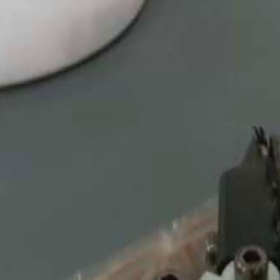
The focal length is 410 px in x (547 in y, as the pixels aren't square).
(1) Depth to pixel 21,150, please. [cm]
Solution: The depth is 22.5 centimetres.
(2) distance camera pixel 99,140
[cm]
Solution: The camera is 22.3 centimetres from pixel 99,140.
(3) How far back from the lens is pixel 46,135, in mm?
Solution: Its depth is about 229 millimetres.
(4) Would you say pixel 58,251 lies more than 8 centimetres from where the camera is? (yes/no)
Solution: yes
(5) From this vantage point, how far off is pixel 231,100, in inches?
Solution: Maybe 9.0 inches.
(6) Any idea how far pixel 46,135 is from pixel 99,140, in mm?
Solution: Roughly 28 millimetres.
